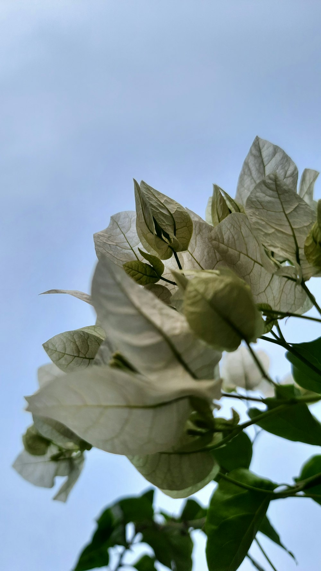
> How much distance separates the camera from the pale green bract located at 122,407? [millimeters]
122 millimeters
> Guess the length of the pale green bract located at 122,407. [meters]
0.04 meters
